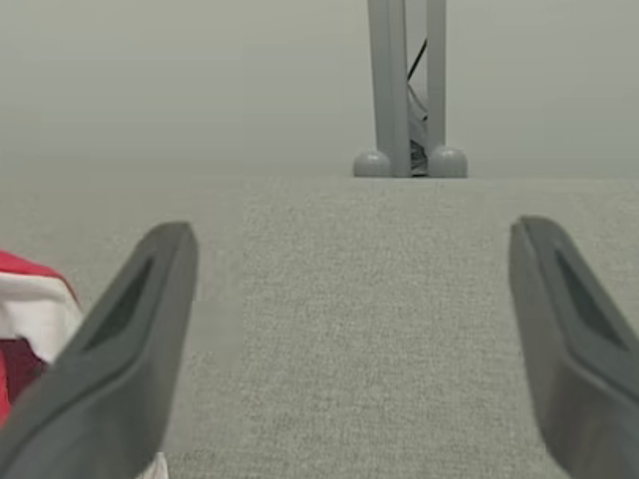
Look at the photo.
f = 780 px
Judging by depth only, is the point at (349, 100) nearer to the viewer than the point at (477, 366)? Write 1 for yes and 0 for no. 0
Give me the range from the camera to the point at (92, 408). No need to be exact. about 8cm
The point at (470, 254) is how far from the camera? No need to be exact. about 40cm
